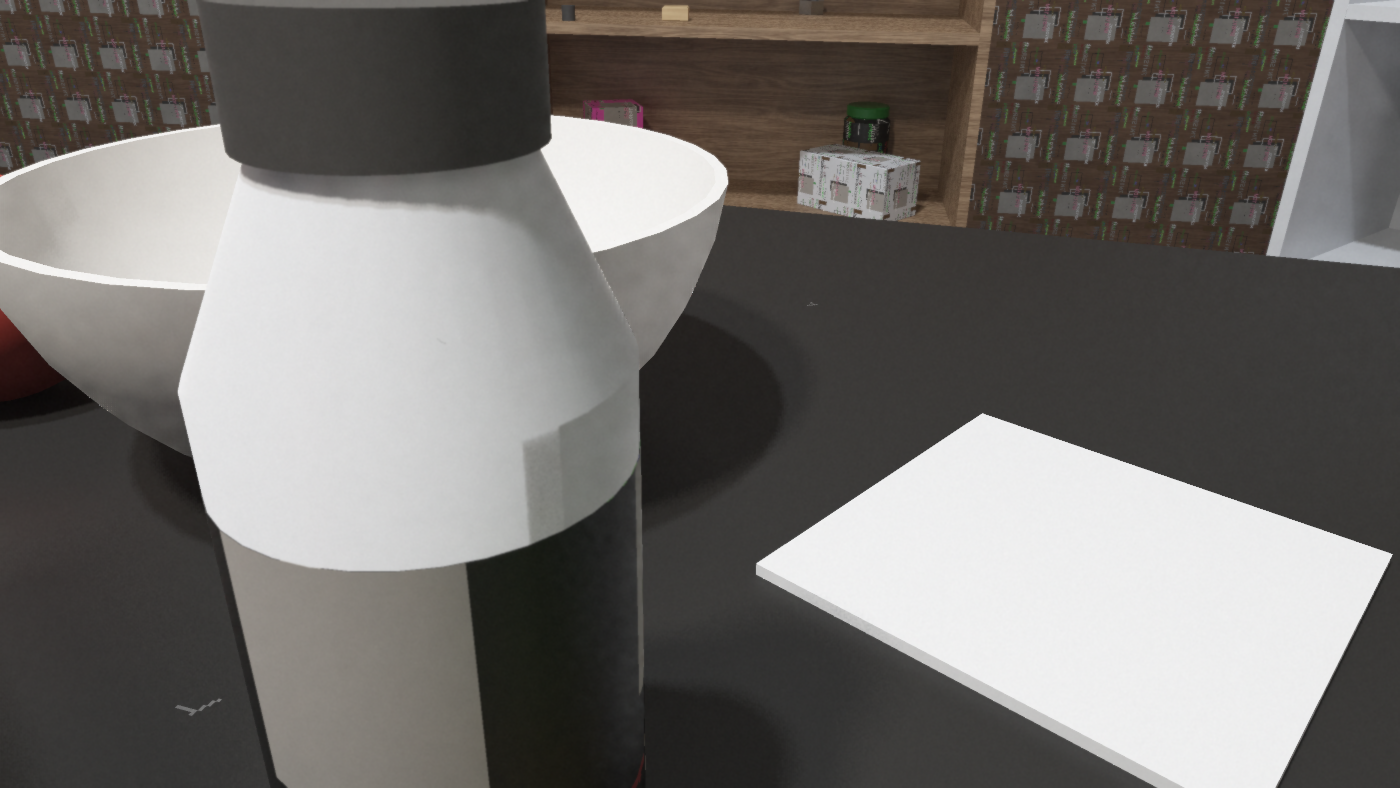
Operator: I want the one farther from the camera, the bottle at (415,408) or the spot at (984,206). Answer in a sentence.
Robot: The spot at (984,206) sits farther back.
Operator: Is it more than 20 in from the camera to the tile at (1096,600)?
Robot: no
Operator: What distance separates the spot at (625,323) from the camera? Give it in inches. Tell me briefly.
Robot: About 4.2 in.
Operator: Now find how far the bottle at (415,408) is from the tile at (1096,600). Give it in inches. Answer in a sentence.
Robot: My estimate is 6.1 in.
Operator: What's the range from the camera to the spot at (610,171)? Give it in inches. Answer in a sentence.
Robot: It's about 11.7 in away.
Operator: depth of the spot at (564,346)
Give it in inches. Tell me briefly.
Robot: 3.6 in.
